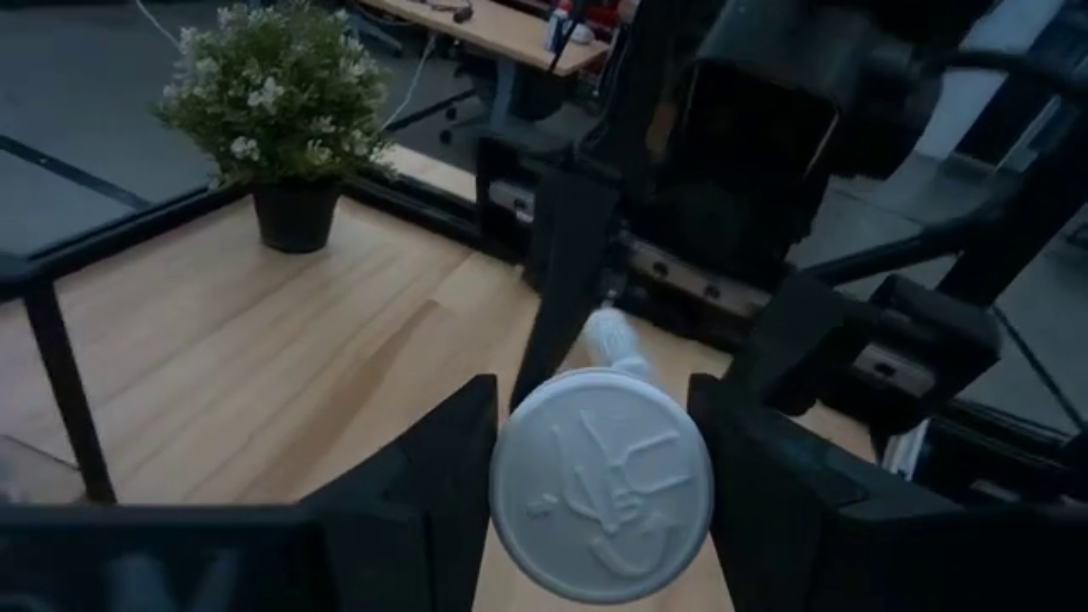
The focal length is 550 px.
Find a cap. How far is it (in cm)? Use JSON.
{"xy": [599, 485], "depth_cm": 8.9}
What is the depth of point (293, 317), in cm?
48.6
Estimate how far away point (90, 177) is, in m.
2.019
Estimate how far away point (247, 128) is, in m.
0.435
